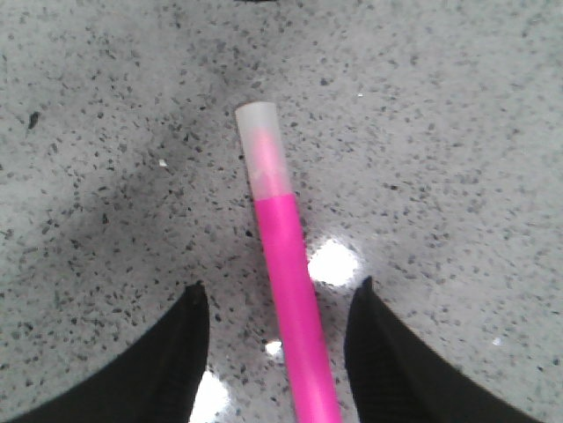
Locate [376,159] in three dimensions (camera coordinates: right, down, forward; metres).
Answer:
(0.038, -0.014, 0.174)

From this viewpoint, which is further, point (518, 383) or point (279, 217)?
point (518, 383)

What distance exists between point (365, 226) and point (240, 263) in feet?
0.168

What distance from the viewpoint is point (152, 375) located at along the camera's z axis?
72 mm

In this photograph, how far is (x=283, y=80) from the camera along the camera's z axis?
171 millimetres

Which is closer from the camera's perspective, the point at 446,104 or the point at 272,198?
the point at 272,198

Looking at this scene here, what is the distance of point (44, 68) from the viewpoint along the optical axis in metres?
0.160

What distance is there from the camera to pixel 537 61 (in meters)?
0.183

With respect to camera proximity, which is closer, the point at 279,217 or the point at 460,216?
the point at 279,217

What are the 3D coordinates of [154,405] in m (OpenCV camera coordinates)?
(-0.019, 0.031, 0.065)

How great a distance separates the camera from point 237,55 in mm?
169

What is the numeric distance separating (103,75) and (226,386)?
0.125 meters

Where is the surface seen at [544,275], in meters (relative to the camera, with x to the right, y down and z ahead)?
(0.107, 0.033, 0.179)

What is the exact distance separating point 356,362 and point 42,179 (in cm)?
12.6

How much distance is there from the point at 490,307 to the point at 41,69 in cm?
19.5

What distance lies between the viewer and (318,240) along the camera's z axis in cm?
17.0

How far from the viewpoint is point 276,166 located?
0.515ft

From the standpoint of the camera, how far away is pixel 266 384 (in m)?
0.166

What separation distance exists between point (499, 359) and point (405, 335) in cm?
11.2

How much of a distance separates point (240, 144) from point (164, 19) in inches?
2.17

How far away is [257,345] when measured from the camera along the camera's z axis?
0.166 metres
